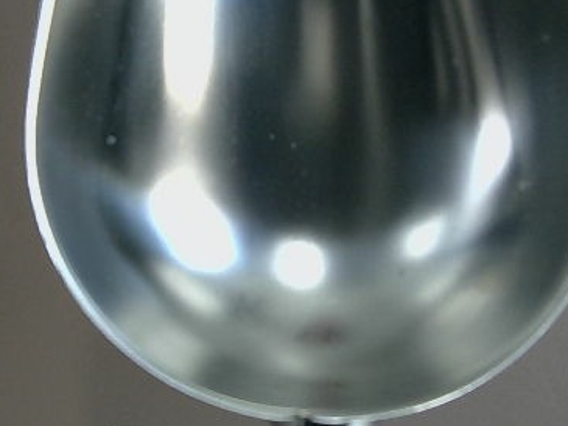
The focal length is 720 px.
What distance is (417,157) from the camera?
125 mm

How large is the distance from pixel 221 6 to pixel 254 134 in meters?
0.022

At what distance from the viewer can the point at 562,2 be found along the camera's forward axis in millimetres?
169

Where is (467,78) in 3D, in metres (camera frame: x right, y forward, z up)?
(0.032, 0.128, 0.024)

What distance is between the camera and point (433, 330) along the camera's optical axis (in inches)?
4.70

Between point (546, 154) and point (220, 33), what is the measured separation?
6.5 centimetres

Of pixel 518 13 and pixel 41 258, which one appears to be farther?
pixel 41 258

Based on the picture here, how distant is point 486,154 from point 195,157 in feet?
0.168

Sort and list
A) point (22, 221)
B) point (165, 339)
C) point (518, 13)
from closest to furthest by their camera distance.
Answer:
1. point (165, 339)
2. point (518, 13)
3. point (22, 221)

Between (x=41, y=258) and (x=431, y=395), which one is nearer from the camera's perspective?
(x=431, y=395)

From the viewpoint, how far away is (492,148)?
5.06 inches

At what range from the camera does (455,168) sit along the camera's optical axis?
0.126 metres

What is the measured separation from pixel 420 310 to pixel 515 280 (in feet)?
0.061

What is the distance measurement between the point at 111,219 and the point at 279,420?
0.041 meters

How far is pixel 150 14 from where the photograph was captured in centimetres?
11.7

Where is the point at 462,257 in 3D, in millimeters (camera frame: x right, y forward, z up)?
(31, 125, -8)

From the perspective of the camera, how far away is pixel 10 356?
23.7cm

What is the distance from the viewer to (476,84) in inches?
5.05

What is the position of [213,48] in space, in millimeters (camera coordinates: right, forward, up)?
(-12, 119, 27)

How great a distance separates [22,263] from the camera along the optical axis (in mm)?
236

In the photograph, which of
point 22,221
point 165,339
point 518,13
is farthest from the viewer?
point 22,221

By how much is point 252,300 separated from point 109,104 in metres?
0.039

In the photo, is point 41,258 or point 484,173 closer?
point 484,173
